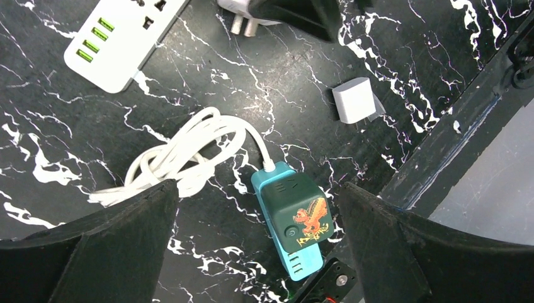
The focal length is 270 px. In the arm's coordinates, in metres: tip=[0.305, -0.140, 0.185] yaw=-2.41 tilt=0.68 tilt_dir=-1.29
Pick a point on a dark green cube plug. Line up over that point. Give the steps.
Dark green cube plug: pixel (295, 202)
Going straight down, the gripper lands at: (214, 135)
Offset right in the picture ≈ 0.065 m
Offset up in the picture ≈ -0.057 m
Picture right, in the arm's axes = (cos(yaw), sin(yaw)) = (cos(-2.41), sin(-2.41)) = (-0.744, -0.668)
Picture up, in the arm's axes = (-sin(yaw), cos(yaw)) = (0.668, -0.744)
Move = offset right * picture right + offset up * picture up = 0.065 * (-0.744, -0.668) + (-0.057) * (0.668, -0.744) = (-0.086, -0.001) m
Goal = tip + move = (0.305, -0.140) + (-0.086, -0.001) = (0.219, -0.141) m
Length of the move = sqrt((-0.086)^2 + (-0.001)^2) = 0.086 m
Lined up before the move (within 0.02 m)? 0.086 >= 0.02, so no
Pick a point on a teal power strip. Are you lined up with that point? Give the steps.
Teal power strip: pixel (303, 262)
Going straight down, the gripper lands at: (214, 135)
Offset right in the picture ≈ 0.109 m
Offset up in the picture ≈ -0.177 m
Picture right, in the arm's axes = (cos(yaw), sin(yaw)) = (cos(-2.41), sin(-2.41)) = (-0.744, -0.668)
Picture up, in the arm's axes = (-sin(yaw), cos(yaw)) = (0.668, -0.744)
Move = offset right * picture right + offset up * picture up = 0.109 * (-0.744, -0.668) + (-0.177) * (0.668, -0.744) = (-0.199, 0.059) m
Goal = tip + move = (0.305, -0.140) + (-0.199, 0.059) = (0.106, -0.081) m
Length of the move = sqrt((-0.199)^2 + 0.059^2) = 0.208 m
Lined up (within 0.02 m)? 0.208 >= 0.02, so no
